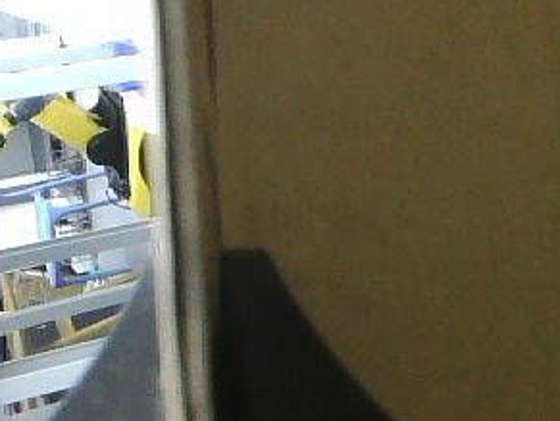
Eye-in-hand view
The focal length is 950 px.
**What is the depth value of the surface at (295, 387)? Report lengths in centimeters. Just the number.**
8.8

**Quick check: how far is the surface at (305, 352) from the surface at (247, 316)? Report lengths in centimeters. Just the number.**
0.9

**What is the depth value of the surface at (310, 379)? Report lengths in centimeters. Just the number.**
8.9

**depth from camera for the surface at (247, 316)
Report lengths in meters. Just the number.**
0.100

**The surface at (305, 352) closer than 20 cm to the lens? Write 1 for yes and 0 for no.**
1

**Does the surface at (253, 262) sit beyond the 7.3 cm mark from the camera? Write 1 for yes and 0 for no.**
1

